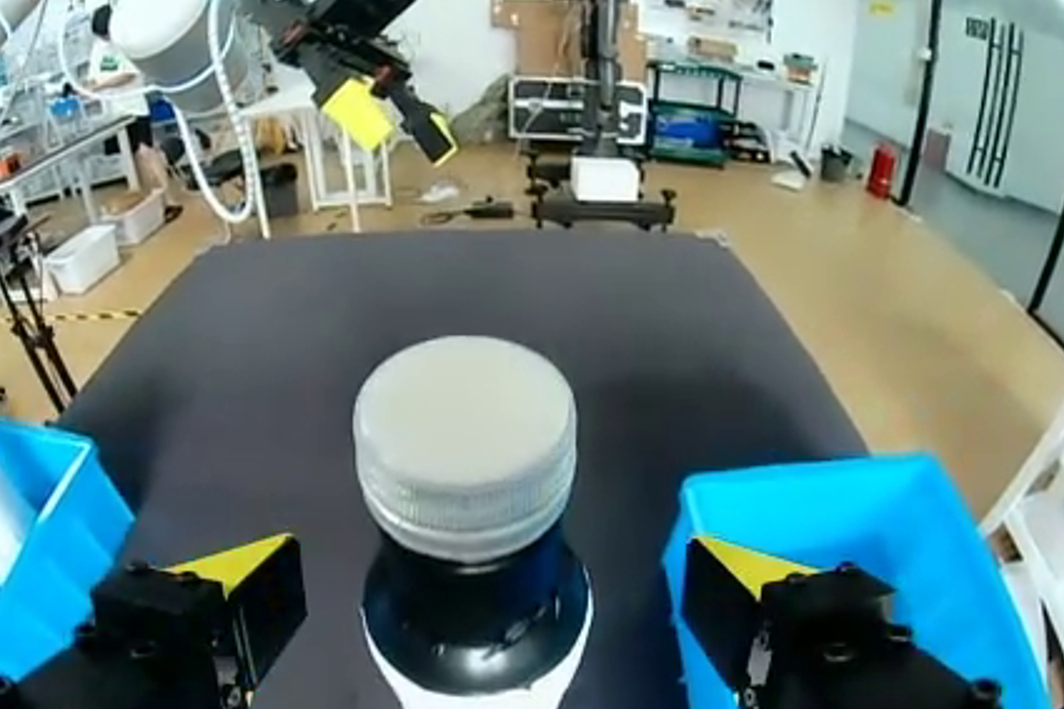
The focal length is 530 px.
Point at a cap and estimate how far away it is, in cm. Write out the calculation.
Position in the image: (464, 424)
Opposite edges: (356, 449), (574, 449)
Span in pixels = 574 - 356 = 218 px
Physical span ≈ 3.7 cm
Distance = focal length · physical span / span in pixels = 530 · 3.7 / 218 = 9.0 cm
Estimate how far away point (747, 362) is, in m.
0.43
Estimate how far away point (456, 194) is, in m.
2.94
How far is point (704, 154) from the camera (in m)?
3.62
